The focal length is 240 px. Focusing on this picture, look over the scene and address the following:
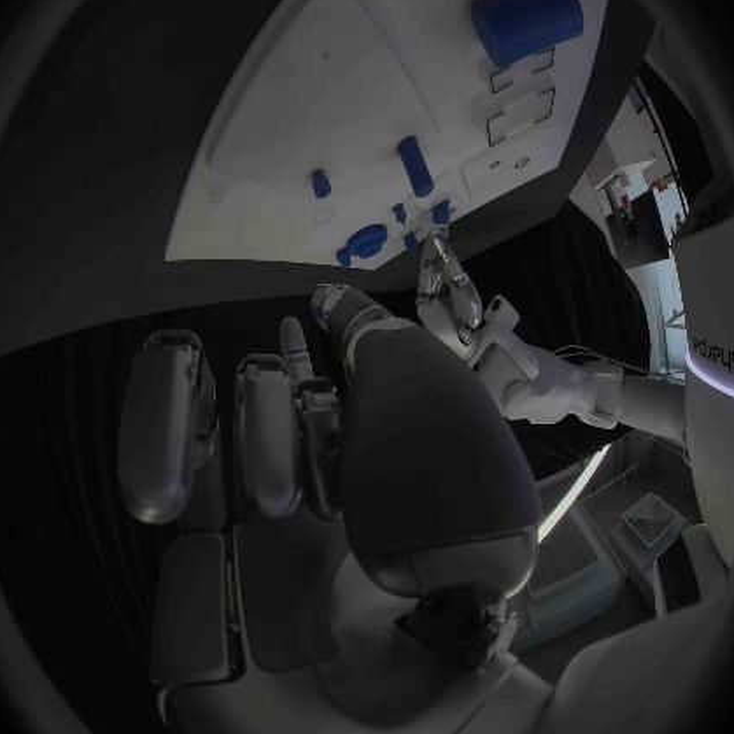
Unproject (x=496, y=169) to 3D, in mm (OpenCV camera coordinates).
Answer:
(165, -195, 227)

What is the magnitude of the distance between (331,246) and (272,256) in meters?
0.09

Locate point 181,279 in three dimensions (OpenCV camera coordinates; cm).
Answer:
(-21.0, -7.8, 20.7)

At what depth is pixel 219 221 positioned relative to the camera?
0.528 feet

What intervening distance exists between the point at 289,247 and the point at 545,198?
0.55 metres

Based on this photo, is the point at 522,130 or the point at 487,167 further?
the point at 487,167

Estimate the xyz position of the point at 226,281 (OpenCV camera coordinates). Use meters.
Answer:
(-0.183, -0.089, 0.264)

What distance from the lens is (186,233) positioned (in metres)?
0.15

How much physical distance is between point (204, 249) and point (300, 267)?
0.529 ft

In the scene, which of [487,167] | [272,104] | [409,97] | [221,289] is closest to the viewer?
[272,104]

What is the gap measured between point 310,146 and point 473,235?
0.50 m

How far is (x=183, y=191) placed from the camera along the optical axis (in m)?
0.12

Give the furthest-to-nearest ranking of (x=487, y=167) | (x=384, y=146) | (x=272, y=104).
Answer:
1. (x=487, y=167)
2. (x=384, y=146)
3. (x=272, y=104)

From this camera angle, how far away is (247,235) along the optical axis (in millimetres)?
198

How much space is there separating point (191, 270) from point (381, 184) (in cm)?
21.3

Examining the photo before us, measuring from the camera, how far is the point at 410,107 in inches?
4.62

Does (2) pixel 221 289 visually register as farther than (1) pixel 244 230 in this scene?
Yes

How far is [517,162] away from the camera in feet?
0.71

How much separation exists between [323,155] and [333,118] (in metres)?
0.03

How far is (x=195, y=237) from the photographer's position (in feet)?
0.52

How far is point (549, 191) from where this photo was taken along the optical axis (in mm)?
357

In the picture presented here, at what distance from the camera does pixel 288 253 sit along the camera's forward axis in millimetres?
269

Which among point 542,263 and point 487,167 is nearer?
point 487,167
